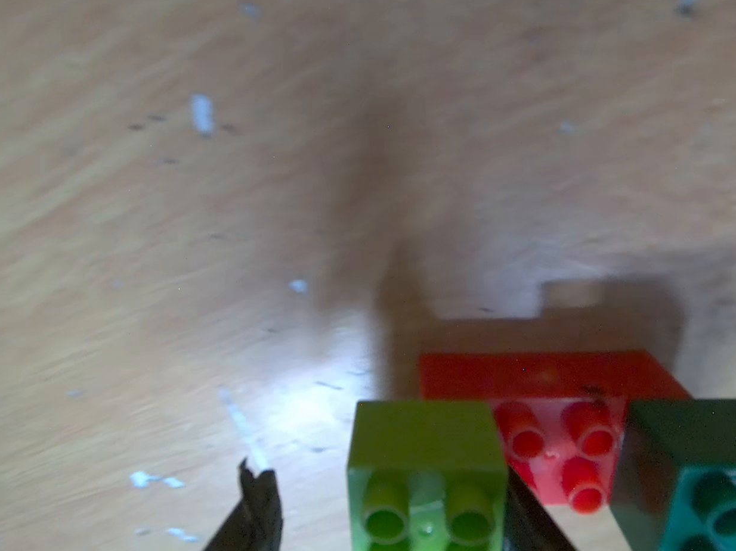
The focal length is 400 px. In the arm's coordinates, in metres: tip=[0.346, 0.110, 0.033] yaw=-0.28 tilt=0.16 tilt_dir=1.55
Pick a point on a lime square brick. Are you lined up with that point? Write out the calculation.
Lime square brick: at (426, 472)
Going straight down, the gripper lands at: (378, 490)
Offset right in the image ≈ 0.010 m
Offset up in the image ≈ 0.019 m
Image right, in the arm's axes = (cos(yaw), sin(yaw)) = (cos(-0.28), sin(-0.28)) = (0.961, -0.276)
Image up, in the arm's axes = (-sin(yaw), cos(yaw)) = (0.276, 0.961)
Move = offset right * image right + offset up * image up = 0.010 * (0.961, -0.276) + 0.019 * (0.276, 0.961) = (0.015, 0.015) m
Target = tip + move = (0.346, 0.110) + (0.015, 0.015) = (0.361, 0.125) m
Length of the move = sqrt(0.015^2 + 0.015^2) = 0.021 m
Lined up (within 0.02 m)? 0.021 >= 0.02, so no
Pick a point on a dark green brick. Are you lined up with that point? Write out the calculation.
Dark green brick: at (729, 509)
Going straight down, the gripper lands at: (378, 490)
Offset right in the image ≈ 0.069 m
Offset up in the image ≈ 0.010 m, after correcting for the viewing angle (in raw pixels, the point is below the landing spot)
Image right, in the arm's axes = (cos(yaw), sin(yaw)) = (cos(-0.28), sin(-0.28)) = (0.961, -0.276)
Image up, in the arm's axes = (-sin(yaw), cos(yaw)) = (0.276, 0.961)
Move = offset right * image right + offset up * image up = 0.069 * (0.961, -0.276) + 0.010 * (0.276, 0.961) = (0.069, -0.009) m
Target = tip + move = (0.346, 0.110) + (0.069, -0.009) = (0.415, 0.101) m
Length of the move = sqrt(0.069^2 + (-0.009)^2) = 0.070 m
Lined up (within 0.02 m)? 0.070 >= 0.02, so no
